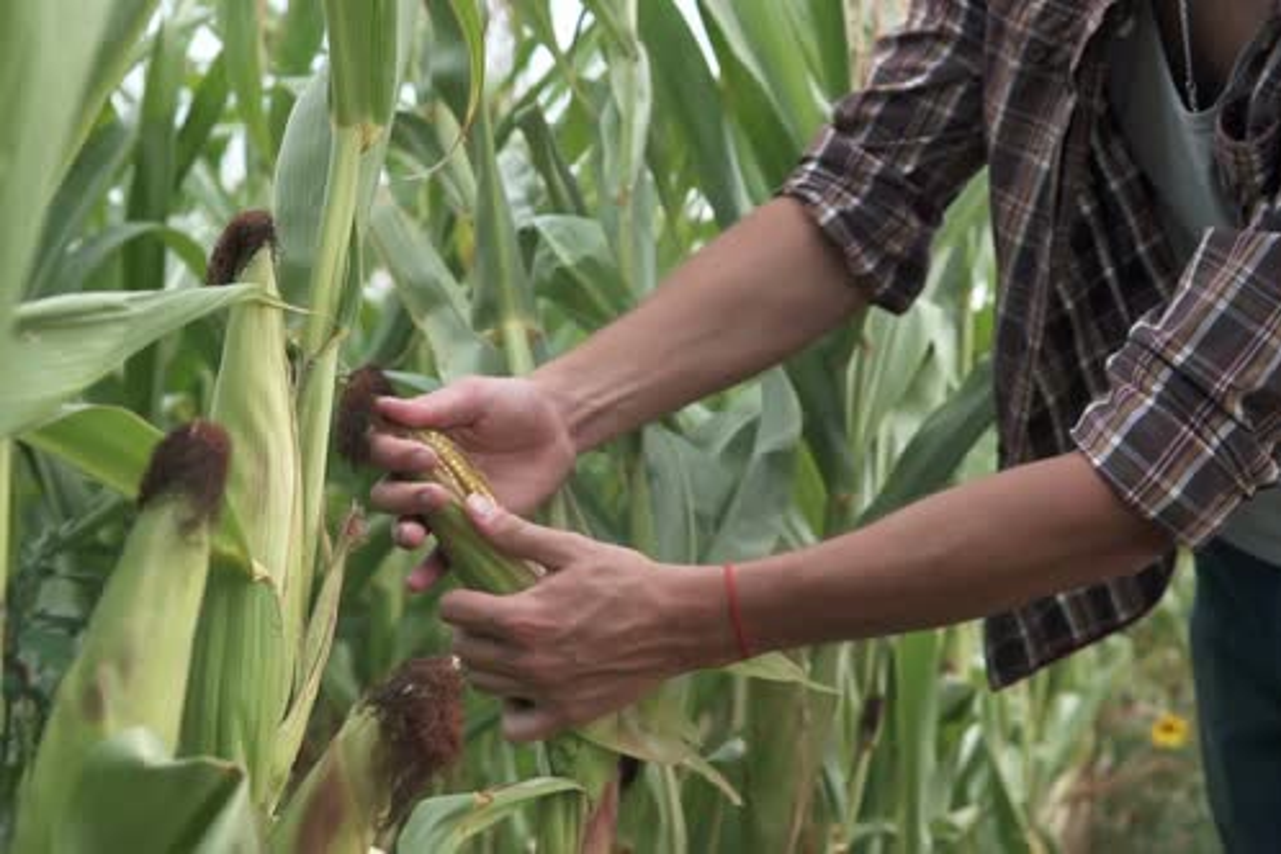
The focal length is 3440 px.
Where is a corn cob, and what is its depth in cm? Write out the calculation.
Position in the image: (268, 531)
Endpoints: (253, 798), (258, 212)
Apparent size = √((258 - 253)² + (798 - 212)²) = 586 px
Actual size ≈ 29.4 cm
Depth = focal length × actual size / apparent size = 3440 × 29.4 / 586 = 172.6 cm
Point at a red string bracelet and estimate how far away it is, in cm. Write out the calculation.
Position in the image: (734, 613)
Endpoints: (726, 564), (744, 657)
Apparent size = √((744 - 726)² + (657 - 564)²) = 95 px
Actual size ≈ 5.8 cm
Depth = focal length × actual size / apparent size = 3440 × 5.8 / 95 = 210.0 cm
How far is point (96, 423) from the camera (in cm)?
167.5
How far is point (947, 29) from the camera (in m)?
2.456
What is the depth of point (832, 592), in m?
2.110
